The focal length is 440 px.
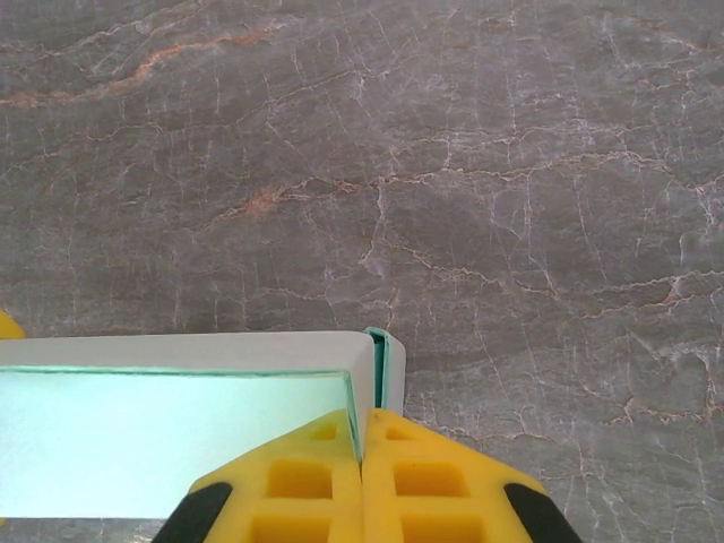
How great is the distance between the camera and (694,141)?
0.20m

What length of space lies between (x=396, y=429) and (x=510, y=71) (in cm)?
20.3

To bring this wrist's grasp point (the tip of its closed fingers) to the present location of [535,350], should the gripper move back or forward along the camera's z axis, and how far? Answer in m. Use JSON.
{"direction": "forward", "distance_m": 0.102}

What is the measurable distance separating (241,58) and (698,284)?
0.25 meters

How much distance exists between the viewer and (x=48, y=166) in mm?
248

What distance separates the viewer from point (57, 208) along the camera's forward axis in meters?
0.24

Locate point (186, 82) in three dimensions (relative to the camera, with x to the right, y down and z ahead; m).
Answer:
(-0.102, -0.105, 0.247)

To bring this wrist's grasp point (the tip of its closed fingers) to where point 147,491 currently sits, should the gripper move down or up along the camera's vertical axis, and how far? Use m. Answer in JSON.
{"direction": "down", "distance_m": 0.019}

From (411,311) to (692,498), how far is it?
135 millimetres

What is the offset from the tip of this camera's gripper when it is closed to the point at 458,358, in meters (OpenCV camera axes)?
(0.041, 0.005, 0.105)

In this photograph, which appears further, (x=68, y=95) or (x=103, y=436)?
(x=68, y=95)

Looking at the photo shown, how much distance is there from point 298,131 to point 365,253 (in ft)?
0.25

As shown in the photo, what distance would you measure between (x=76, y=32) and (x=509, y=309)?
0.971ft

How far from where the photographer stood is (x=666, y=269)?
0.19 m

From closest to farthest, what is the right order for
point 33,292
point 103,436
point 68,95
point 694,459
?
point 103,436 < point 694,459 < point 33,292 < point 68,95

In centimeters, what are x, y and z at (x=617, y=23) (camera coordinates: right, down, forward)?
(12.6, -12.3, 22.1)

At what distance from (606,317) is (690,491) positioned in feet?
0.24

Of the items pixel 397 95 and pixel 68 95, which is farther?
pixel 68 95

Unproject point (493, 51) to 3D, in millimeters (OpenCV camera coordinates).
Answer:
(66, -112, 226)

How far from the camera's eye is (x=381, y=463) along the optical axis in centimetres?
6.9

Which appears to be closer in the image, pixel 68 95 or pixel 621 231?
pixel 621 231

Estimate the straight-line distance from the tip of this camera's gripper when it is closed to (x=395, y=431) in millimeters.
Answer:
14

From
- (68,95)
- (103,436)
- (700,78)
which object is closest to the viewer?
(103,436)

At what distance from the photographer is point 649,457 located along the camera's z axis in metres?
0.18

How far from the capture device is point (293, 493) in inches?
2.88

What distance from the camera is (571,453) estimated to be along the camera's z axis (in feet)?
0.61

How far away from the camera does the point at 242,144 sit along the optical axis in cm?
23.4
